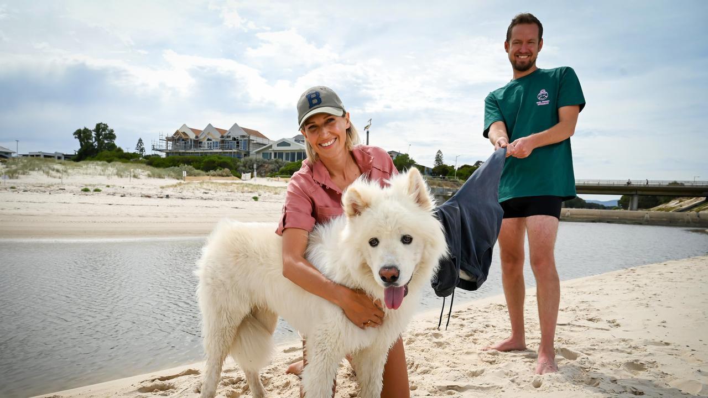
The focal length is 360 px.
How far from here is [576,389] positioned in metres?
2.78

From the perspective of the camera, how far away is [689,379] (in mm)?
2883

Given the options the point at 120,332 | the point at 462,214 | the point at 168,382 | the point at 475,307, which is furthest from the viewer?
the point at 475,307

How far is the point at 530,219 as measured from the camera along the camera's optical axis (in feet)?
10.6

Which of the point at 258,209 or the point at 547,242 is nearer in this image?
the point at 547,242

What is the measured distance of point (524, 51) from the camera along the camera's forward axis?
10.9 ft

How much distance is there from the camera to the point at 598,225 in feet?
102

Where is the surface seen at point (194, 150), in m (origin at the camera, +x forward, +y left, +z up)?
(67.31, 29.52, 8.98)

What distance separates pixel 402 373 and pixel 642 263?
38.0 ft

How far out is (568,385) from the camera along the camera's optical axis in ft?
9.35

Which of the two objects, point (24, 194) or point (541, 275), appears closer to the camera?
point (541, 275)

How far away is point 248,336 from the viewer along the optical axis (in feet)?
9.57

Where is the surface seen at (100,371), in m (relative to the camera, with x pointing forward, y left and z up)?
(3.65, 2.56, -1.74)

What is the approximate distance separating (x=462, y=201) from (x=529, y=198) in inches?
33.6

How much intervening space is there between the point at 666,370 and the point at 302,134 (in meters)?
3.68

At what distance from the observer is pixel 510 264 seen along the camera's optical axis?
3623mm

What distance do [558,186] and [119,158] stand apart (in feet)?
138

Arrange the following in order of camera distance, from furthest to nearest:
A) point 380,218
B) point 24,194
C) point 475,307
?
point 24,194
point 475,307
point 380,218

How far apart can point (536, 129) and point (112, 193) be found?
17.7m

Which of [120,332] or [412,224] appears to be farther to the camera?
[120,332]

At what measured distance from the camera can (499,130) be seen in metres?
3.42

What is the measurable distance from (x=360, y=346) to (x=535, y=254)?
5.90 ft

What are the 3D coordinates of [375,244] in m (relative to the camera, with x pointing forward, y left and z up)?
(2.16, -0.13, -0.27)
